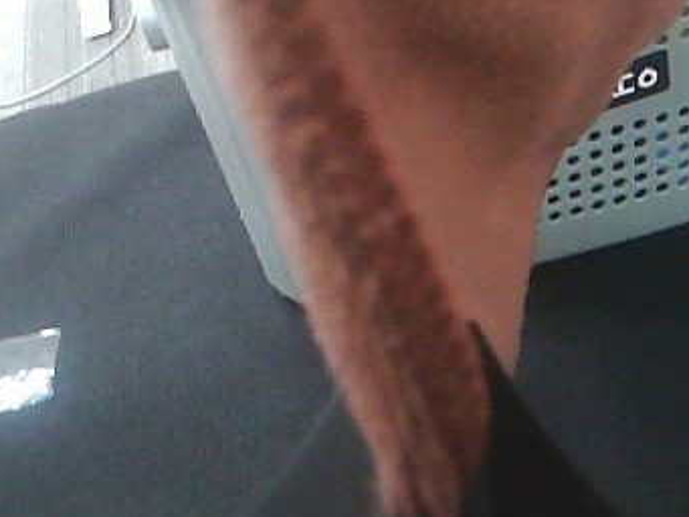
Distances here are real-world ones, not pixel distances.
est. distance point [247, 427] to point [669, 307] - 19.6 cm
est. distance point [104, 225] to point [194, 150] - 7.1 cm
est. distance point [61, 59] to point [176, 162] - 156.4 cm
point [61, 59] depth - 205.8 cm
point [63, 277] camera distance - 55.7 cm
